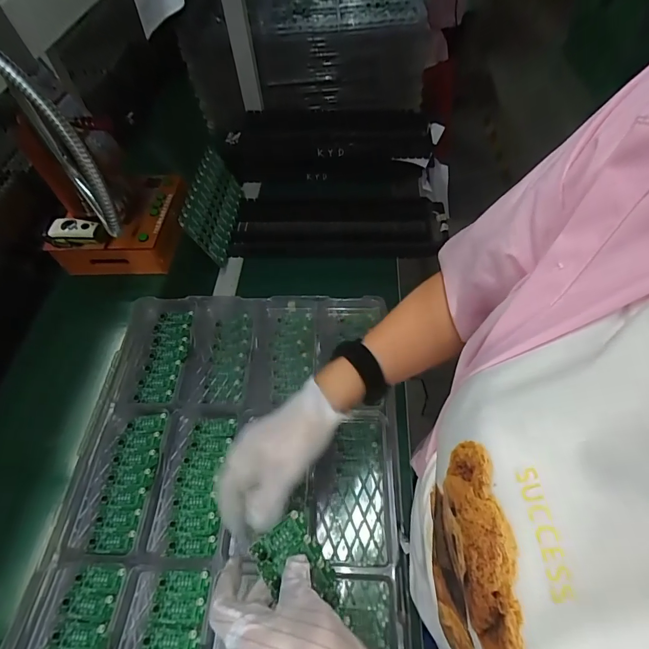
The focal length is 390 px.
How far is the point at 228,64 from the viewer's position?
0.855 m

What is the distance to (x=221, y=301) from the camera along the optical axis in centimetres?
62.0

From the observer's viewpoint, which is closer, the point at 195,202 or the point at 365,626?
the point at 365,626

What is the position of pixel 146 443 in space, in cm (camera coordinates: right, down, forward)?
(-23.5, 15.7, 51.6)

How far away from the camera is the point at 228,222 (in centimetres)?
77.5

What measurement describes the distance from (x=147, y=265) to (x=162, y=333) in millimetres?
215

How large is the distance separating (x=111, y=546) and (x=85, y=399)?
1.410 ft

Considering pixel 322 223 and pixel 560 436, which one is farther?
pixel 322 223

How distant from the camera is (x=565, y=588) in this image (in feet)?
0.516

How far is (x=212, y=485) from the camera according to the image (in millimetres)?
477

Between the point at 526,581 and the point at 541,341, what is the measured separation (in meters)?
0.113

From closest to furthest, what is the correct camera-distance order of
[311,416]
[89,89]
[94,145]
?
[311,416]
[94,145]
[89,89]

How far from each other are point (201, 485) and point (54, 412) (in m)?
0.464

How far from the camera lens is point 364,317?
61.7 cm

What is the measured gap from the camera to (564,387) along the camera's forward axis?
18.2 centimetres

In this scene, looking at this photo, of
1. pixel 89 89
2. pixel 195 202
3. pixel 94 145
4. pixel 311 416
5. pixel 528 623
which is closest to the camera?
pixel 528 623

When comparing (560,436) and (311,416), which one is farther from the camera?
(311,416)

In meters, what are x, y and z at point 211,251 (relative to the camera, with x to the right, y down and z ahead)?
(-0.203, -0.132, 0.702)

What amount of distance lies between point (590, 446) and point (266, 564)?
10.05 inches

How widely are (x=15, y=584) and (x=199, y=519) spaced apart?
0.493 meters

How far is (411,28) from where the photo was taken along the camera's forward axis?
0.896 m

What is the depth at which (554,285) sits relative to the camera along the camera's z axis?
21.2 cm

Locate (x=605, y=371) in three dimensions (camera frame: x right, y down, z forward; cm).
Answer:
(12.2, 2.0, 16.9)
